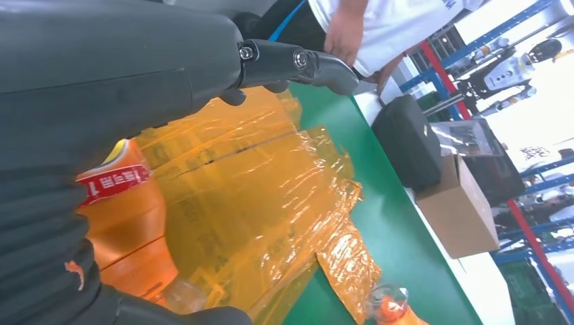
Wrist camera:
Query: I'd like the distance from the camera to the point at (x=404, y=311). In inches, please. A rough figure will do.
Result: 15 in
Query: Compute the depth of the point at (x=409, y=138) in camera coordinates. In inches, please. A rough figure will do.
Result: 31 in
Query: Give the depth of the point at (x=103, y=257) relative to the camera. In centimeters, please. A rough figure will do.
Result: 16 cm
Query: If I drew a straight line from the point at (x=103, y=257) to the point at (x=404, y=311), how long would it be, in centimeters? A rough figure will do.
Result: 38 cm
